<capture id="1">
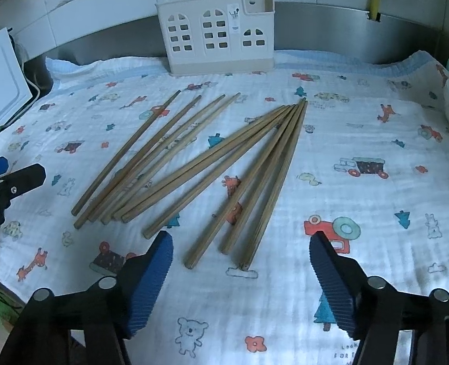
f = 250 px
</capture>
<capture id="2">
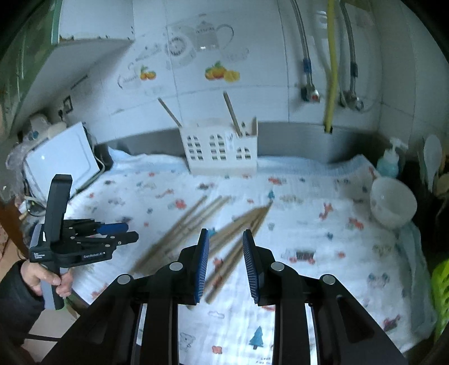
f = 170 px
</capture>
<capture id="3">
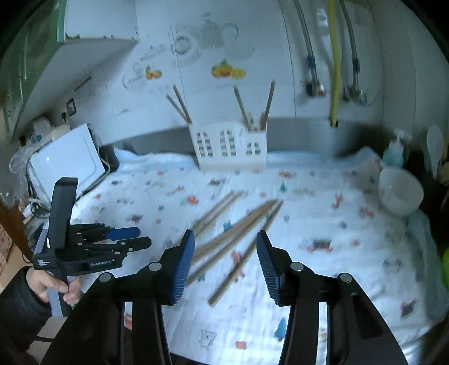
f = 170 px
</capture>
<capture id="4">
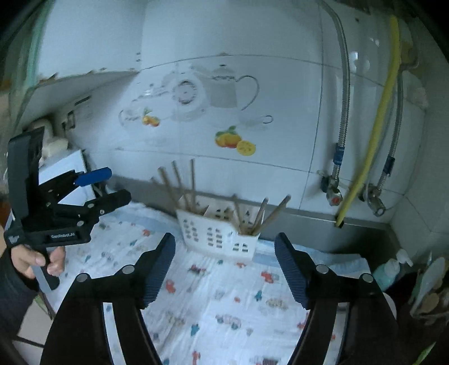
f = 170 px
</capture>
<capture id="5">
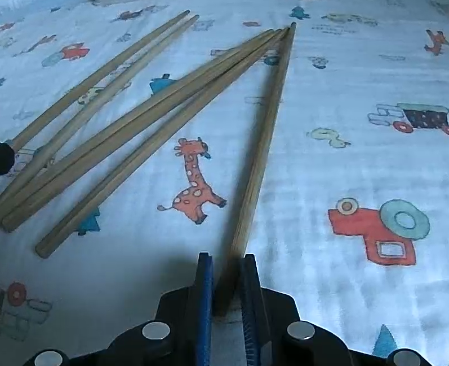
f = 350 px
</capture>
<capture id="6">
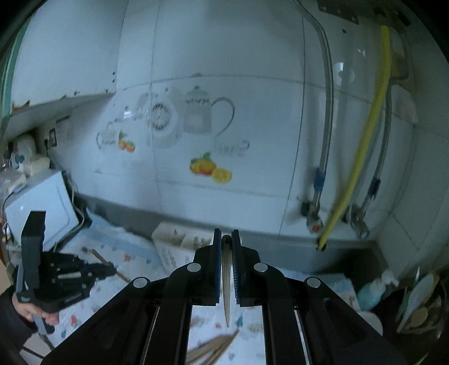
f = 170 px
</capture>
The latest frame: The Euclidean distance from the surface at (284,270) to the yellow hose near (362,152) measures 36.4 centimetres.
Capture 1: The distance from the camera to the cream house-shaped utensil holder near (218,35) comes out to 34.3 centimetres.
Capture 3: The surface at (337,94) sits 35.4 centimetres from the camera.
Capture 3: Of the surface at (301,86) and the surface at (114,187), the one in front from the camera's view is the surface at (301,86).
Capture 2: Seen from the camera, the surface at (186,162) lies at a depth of 53.2 centimetres.
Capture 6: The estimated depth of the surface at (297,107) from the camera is 28.4 centimetres.
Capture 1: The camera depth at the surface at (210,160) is 24.1 centimetres.
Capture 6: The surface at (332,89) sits 21.0 centimetres from the camera.
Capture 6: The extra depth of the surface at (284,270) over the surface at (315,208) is 10.7 centimetres.
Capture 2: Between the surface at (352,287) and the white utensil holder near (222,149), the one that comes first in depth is the surface at (352,287).
